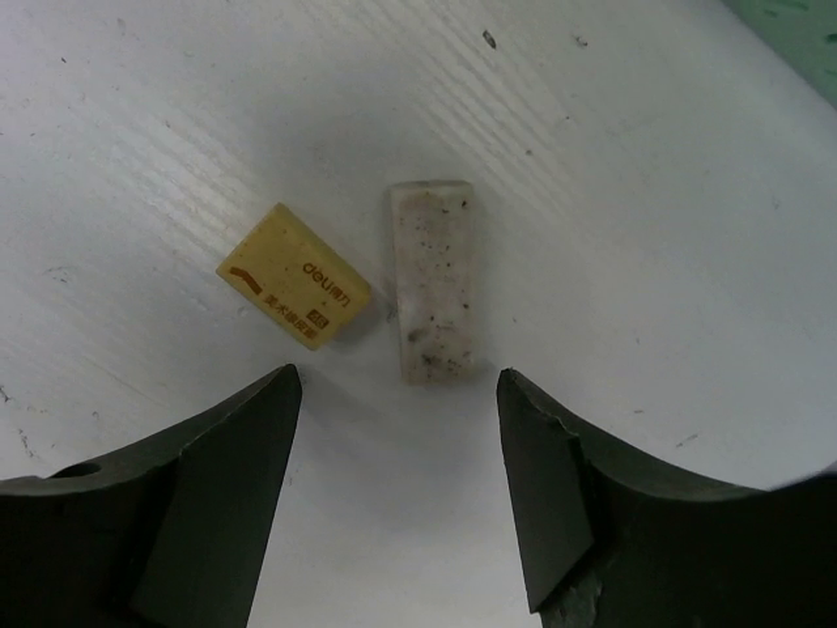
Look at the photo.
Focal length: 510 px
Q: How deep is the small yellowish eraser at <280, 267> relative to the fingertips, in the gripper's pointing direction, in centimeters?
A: I'd say 0.7 centimeters.
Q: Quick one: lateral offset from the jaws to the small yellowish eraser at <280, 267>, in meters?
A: 0.027 meters left to line up with the small yellowish eraser at <280, 267>.
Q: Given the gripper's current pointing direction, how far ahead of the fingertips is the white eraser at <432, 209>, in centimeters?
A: Roughly 1.7 centimeters ahead of the tips.
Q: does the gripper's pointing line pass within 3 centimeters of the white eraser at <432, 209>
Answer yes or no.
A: no
